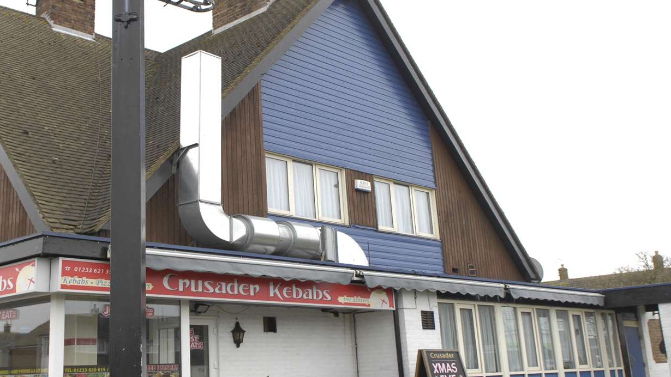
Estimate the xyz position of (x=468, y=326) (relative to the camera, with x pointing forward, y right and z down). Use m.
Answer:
(15.88, 2.53, 2.64)

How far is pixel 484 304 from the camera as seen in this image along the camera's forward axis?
53.6ft

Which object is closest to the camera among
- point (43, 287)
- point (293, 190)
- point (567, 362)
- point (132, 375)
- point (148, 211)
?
point (132, 375)

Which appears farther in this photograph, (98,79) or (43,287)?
(98,79)

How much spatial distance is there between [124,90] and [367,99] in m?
11.0

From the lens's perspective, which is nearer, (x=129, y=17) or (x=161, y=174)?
(x=129, y=17)

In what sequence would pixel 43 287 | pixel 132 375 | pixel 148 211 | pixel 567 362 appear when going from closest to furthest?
pixel 132 375 → pixel 43 287 → pixel 148 211 → pixel 567 362

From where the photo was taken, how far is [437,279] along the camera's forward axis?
14471 millimetres

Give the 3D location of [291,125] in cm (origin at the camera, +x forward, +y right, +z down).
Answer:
(1496, -83, -118)

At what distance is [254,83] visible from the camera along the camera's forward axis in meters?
14.0

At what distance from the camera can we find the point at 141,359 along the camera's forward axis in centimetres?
579

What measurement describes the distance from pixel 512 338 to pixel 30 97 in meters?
10.6

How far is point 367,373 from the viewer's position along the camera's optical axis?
14372 mm

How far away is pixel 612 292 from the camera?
64.0ft

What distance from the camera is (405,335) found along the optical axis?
14012 millimetres

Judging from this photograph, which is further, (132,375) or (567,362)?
(567,362)

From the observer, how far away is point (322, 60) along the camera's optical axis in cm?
1624

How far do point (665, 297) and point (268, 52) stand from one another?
11.0 metres

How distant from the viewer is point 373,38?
18.0m

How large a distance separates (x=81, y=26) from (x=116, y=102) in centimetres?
1387

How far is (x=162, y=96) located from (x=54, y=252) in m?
6.38

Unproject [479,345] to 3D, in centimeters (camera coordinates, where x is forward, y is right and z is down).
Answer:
(1597, 276, 303)

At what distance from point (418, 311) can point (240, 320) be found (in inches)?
133
